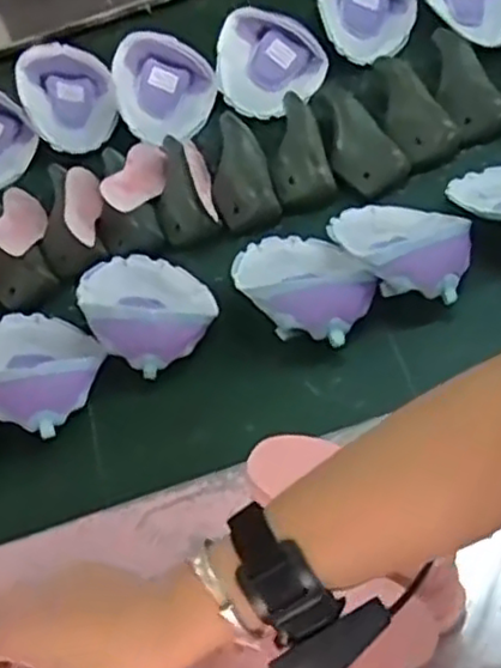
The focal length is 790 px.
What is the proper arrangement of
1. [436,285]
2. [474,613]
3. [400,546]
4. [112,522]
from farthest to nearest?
[436,285] > [112,522] > [474,613] > [400,546]

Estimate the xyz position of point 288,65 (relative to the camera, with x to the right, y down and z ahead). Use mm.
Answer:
(51, -352, 1063)

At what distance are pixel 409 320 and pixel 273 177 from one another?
251 millimetres

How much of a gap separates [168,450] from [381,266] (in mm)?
277

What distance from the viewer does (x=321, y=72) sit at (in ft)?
3.481

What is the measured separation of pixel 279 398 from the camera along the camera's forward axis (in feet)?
2.522

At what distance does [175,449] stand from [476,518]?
1.390 feet

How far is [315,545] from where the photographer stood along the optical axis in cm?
41.9

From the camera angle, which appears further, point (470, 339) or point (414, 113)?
point (414, 113)

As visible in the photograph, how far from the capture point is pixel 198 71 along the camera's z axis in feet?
3.525

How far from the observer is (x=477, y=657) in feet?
1.837

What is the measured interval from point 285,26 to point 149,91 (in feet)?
0.650

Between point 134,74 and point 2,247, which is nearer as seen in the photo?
point 2,247

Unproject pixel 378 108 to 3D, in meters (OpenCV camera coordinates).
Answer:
(0.154, -0.269, 0.959)

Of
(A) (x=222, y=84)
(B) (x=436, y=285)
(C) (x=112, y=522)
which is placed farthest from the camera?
(A) (x=222, y=84)

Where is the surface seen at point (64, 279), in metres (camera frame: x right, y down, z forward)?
(-0.208, -0.059, 0.901)

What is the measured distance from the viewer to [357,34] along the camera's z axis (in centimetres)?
105.8

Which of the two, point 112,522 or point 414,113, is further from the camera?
point 414,113

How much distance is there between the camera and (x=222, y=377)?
0.795 meters

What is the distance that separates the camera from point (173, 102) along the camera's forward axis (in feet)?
3.547

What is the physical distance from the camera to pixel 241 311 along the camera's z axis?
82.3 cm
